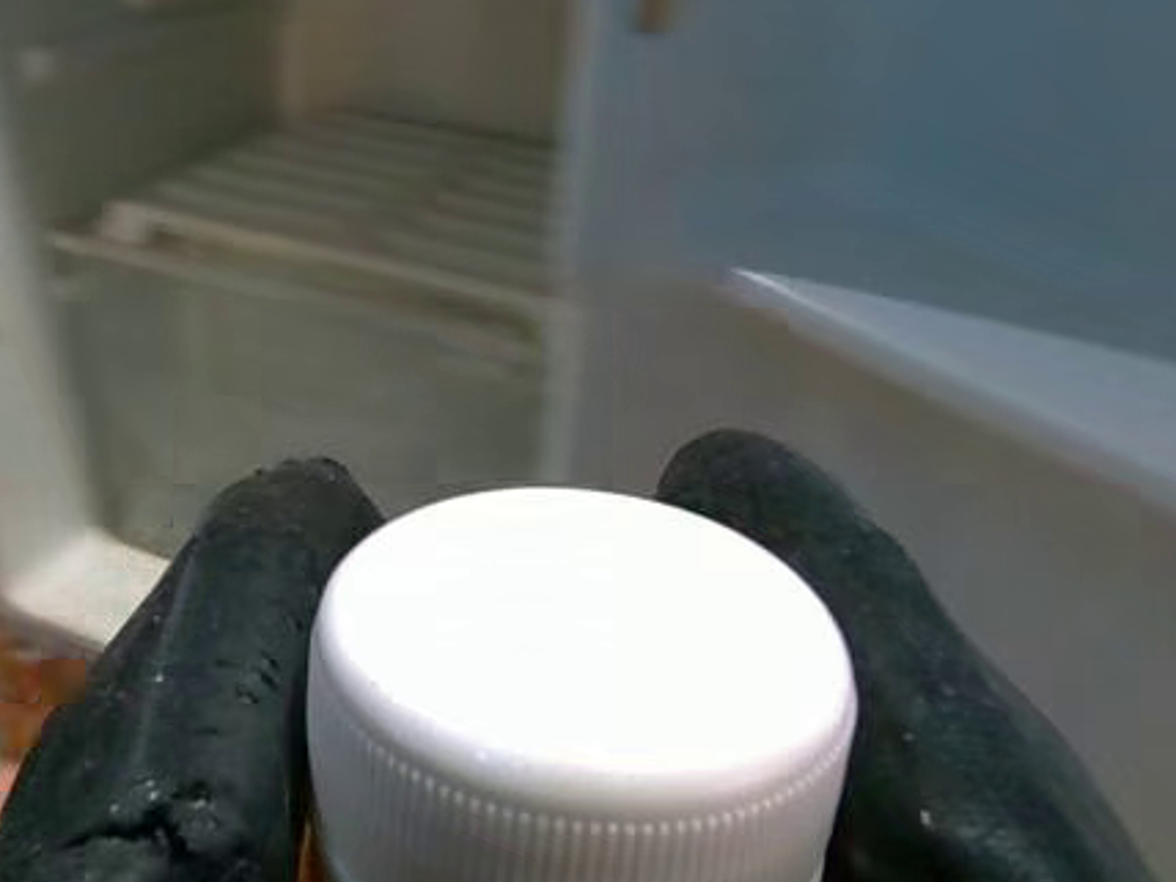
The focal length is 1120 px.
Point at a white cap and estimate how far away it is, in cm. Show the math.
Position in the image: (581, 699)
Endpoints: (311, 748), (847, 748)
Apparent size = 847 - 311 = 536 px
Physical size ≈ 2.8 cm
Depth = focal length · physical size / apparent size = 1120 · 2.8 / 536 = 5.9 cm
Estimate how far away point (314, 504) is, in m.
0.077
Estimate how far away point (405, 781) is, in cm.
5.5
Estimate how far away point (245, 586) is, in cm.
6.9
